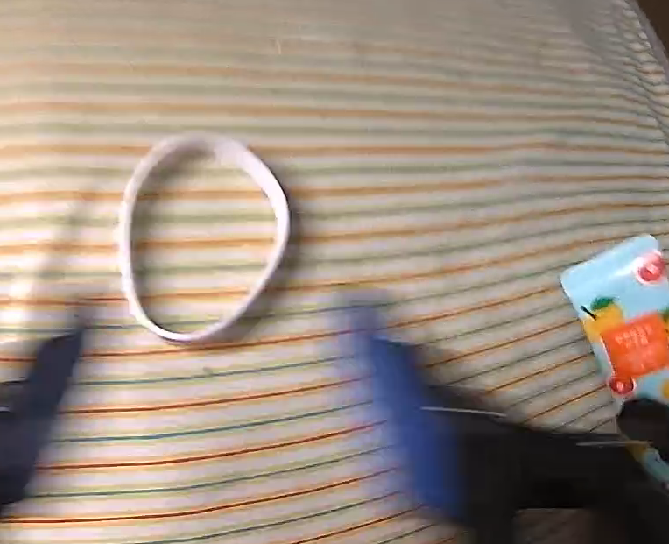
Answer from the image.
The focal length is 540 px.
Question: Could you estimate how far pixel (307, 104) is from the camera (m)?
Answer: Depth: 0.215 m.

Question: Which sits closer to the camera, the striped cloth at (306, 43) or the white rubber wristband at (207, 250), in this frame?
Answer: The white rubber wristband, by the look of it.

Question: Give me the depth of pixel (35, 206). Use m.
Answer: Pixel (35, 206) sits about 0.164 m away.

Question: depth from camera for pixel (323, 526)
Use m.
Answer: Estimated at 0.177 m.

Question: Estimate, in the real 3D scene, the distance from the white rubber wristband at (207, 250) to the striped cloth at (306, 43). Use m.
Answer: It's about 0.106 m.

